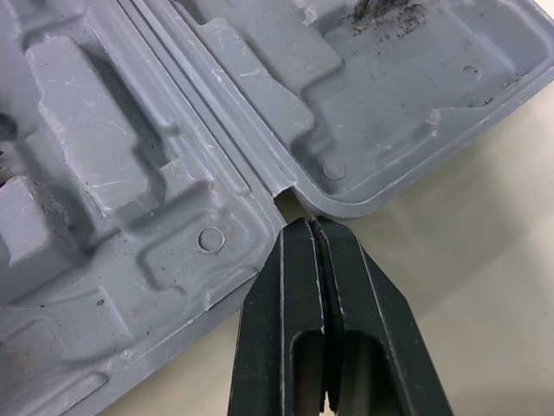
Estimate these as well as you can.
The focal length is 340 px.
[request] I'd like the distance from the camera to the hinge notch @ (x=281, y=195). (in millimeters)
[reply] Around 107 mm
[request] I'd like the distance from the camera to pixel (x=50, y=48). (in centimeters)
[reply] Around 11.3 cm
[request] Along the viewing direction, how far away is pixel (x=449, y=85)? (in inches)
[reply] Around 4.7 in
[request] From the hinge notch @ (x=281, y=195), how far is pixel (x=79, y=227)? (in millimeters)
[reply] Around 62 mm
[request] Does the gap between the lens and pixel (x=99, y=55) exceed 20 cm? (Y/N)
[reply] N
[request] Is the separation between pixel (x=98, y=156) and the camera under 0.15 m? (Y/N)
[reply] Y
